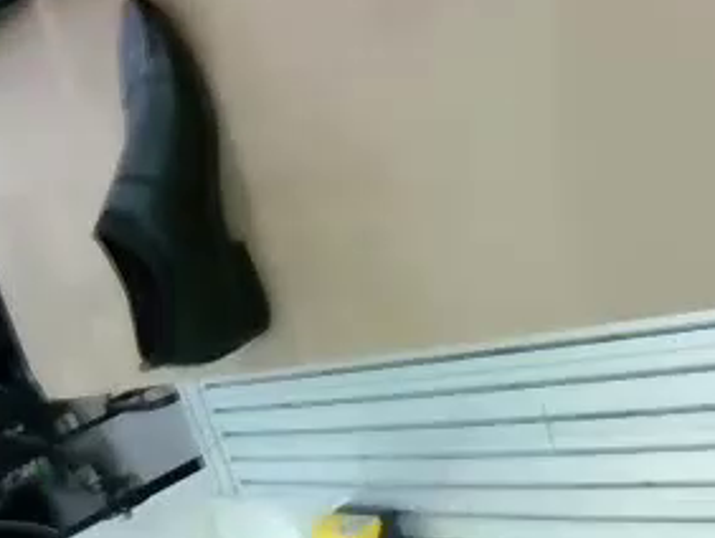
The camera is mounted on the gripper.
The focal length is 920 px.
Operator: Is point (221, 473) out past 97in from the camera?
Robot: Nope.
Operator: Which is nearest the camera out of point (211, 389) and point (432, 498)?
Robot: Point (432, 498).
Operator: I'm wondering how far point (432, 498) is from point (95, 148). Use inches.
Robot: Approximately 17.5in.
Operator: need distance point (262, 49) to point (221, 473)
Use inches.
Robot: Approximately 24.5in.
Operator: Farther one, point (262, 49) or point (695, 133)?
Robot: Point (262, 49).
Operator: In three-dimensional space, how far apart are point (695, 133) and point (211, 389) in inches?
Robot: Approximately 28.9in.
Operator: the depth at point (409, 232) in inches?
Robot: Approximately 22.5in.
